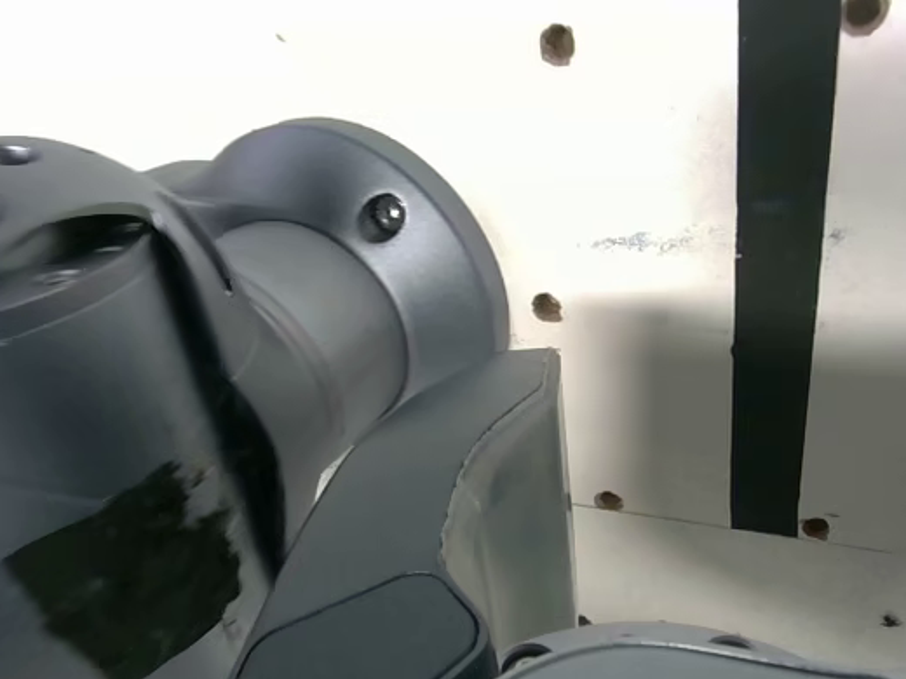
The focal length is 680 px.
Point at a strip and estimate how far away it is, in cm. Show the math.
Position in the image: (783, 262)
Endpoints: (736, 266), (819, 268)
Size in the image = sqrt((819 - 736)^2 + (268 - 266)^2) = 83 px
Actual size ≈ 2.0 cm
Depth = focal length * actual size / size in the image = 680 * 2.0 / 83 = 16.4 cm
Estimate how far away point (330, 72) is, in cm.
17.7
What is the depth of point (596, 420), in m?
0.21
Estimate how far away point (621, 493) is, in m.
0.22
